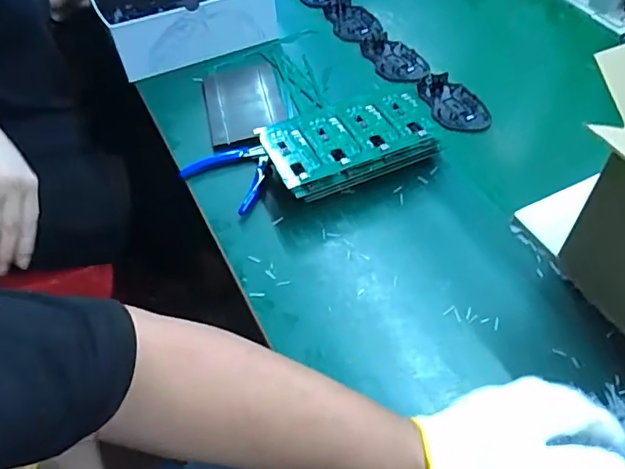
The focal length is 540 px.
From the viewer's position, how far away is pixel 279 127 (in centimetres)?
63.0

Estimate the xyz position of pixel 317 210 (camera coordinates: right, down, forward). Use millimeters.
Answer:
(6, -28, 625)

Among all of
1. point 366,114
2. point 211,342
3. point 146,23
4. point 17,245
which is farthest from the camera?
point 146,23

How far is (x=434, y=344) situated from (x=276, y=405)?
209 mm

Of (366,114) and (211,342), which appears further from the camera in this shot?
(366,114)

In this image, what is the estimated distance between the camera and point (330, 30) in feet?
2.793

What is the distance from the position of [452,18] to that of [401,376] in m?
0.814

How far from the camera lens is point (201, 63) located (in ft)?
2.596

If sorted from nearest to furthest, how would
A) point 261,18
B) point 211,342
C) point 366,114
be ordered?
point 211,342 → point 366,114 → point 261,18

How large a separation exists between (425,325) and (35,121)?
1.981 feet

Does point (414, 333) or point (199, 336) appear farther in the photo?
point (414, 333)

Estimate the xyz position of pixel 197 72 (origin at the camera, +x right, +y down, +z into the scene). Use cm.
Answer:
(-16.9, -23.8, 79.9)

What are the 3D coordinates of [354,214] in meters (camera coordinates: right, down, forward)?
(0.048, -0.023, 0.623)

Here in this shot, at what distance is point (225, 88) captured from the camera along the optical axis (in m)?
0.761

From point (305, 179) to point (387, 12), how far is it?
651 mm

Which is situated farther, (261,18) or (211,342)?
(261,18)

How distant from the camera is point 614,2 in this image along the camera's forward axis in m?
0.876

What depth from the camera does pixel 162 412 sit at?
35.1 centimetres

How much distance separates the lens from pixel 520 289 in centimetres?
54.4

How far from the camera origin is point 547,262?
0.566 m

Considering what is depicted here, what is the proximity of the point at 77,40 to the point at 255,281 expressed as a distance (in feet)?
2.108

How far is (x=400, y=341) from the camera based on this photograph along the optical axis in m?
0.518

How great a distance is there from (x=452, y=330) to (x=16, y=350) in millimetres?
376
